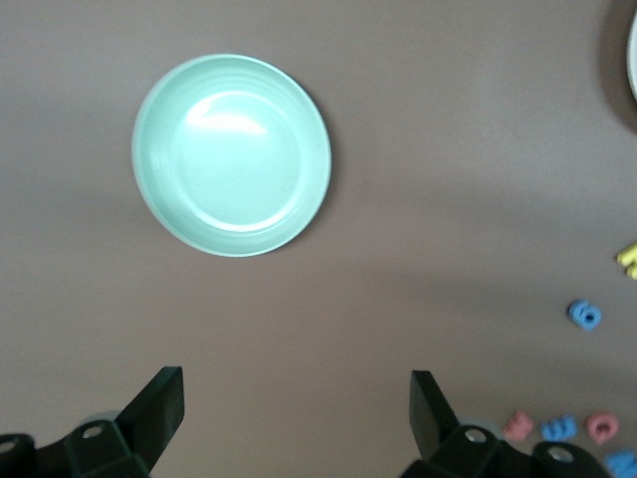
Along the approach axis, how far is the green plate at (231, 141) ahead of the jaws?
~25.3 cm
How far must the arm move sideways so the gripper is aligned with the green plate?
8.5 cm left
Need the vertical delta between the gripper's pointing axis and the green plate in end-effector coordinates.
14.7 cm up
